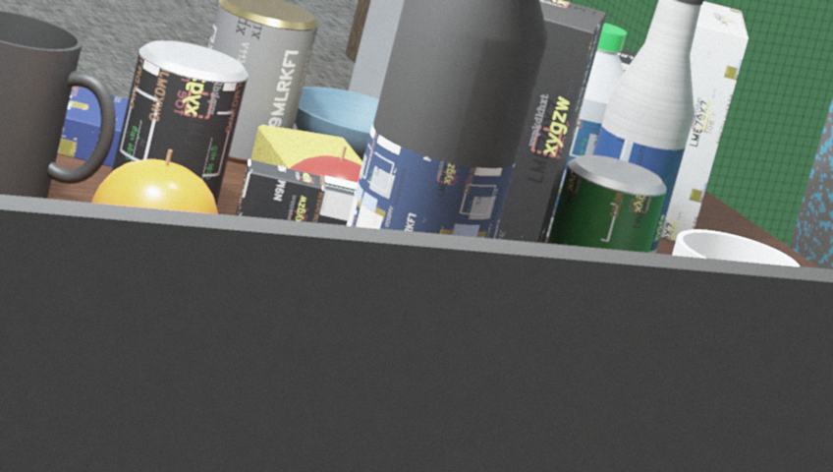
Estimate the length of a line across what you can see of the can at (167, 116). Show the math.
Actual size: about 7.3 cm
Endpoints: (126, 107), (233, 132)
Size in the image = sqrt((233 - 126)^2 + (132 - 107)^2) = 110 px
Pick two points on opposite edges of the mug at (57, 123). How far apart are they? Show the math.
Actual size: about 10.6 cm
Endpoints: (57, 26), (57, 181)
Size in the image = 181 - 26 = 155 px
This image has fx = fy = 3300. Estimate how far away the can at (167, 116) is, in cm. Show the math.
Depth = focal length * actual size / size in the image = 3300 * 7.3 / 110 = 219.0 cm
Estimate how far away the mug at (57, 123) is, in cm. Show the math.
Depth = focal length * actual size / size in the image = 3300 * 10.6 / 155 = 225.7 cm
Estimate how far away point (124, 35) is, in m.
5.486
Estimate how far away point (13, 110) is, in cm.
212.1
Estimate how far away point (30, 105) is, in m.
2.125
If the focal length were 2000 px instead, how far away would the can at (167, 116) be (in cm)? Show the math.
Depth = focal length * actual size / size in the image = 2000 * 7.3 / 110 = 132.7 cm
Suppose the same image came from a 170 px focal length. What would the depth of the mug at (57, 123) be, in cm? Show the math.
Depth = focal length * actual size / size in the image = 170 * 10.6 / 155 = 11.6 cm
